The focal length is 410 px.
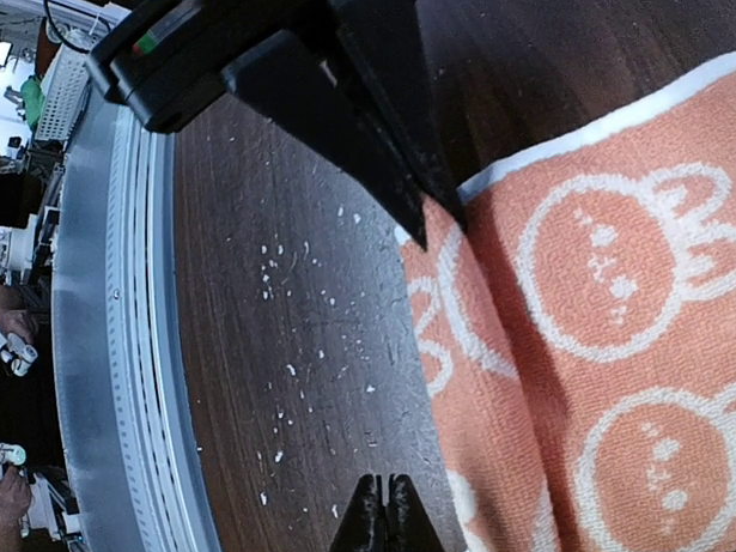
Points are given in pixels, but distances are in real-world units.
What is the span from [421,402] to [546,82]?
12.2 cm

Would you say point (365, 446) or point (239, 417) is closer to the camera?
point (365, 446)

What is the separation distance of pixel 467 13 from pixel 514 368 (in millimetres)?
138

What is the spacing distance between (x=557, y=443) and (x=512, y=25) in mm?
144

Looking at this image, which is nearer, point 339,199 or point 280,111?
point 280,111

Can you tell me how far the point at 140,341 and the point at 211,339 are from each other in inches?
4.81

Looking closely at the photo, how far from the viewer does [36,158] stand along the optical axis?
8.215 ft

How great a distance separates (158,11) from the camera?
0.236 feet

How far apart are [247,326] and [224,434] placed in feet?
0.229

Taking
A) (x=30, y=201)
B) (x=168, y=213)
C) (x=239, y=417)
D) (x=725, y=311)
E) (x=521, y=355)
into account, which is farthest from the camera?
(x=30, y=201)

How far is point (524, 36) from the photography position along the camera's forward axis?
0.408 feet

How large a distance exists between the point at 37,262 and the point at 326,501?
1.011 m

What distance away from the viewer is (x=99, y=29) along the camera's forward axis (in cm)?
56.6

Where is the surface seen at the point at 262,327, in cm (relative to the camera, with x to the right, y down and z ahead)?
(-5.3, 2.6, 19.8)

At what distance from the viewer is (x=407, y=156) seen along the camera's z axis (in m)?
0.103

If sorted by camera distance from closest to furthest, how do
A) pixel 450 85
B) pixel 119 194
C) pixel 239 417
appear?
pixel 450 85 < pixel 239 417 < pixel 119 194

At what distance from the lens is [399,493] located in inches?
3.12

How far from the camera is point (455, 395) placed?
0.108 meters

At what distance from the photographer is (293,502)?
17.7 centimetres

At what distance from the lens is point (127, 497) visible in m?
0.325

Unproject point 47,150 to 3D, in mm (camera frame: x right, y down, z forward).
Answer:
(-2731, -1055, 2589)

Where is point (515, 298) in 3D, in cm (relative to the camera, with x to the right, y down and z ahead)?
(4.1, 0.6, 10.9)

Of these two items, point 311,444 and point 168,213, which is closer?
point 311,444
